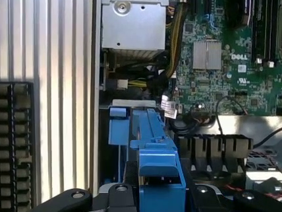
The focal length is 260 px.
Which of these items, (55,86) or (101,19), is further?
(55,86)

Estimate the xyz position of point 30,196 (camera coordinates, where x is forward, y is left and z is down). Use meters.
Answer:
(0.410, 0.173, 0.141)

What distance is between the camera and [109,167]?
0.311 metres

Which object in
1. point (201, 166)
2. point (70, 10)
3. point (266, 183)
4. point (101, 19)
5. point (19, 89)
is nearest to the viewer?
point (101, 19)

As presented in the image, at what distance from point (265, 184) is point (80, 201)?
27.8cm

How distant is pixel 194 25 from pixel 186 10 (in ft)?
0.275

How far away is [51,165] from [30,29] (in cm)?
22.6

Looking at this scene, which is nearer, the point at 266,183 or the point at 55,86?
the point at 266,183

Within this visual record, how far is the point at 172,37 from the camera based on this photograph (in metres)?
0.323

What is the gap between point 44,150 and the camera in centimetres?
43.0

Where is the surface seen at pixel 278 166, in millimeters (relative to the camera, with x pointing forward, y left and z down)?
(364, -189, 83)

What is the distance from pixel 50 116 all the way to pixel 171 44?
23.2 centimetres

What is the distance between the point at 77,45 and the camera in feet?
1.363

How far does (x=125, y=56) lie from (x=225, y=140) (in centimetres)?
17.0

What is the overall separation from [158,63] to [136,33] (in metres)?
0.083

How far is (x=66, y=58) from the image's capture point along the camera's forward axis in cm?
41.7

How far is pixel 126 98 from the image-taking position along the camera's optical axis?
1.106 ft

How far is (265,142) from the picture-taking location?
0.436m

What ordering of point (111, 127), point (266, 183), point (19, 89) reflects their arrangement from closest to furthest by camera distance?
1. point (111, 127)
2. point (266, 183)
3. point (19, 89)

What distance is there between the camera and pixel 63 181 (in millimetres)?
438

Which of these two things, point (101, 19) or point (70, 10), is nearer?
point (101, 19)

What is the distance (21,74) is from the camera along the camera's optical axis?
41.4 centimetres

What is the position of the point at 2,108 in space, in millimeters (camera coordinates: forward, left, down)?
(385, 208, 4)
